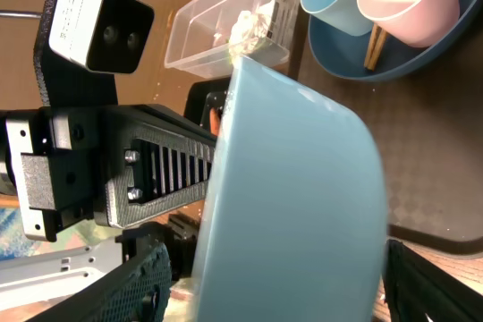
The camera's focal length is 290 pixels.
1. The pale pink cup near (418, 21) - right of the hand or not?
yes
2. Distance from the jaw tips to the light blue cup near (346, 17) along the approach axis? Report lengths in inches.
I'd say 11.5 in.
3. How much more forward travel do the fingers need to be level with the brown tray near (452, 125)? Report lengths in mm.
The brown tray near (452, 125) is 195 mm ahead.
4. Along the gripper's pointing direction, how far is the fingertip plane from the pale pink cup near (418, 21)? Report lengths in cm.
About 21.3 cm, forward only.
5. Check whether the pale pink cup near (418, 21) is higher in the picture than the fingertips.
Yes.
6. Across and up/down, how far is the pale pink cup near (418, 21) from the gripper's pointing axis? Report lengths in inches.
Move 5.2 in right and 3.0 in up.
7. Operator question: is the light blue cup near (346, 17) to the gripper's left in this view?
no
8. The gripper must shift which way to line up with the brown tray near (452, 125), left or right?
Right.
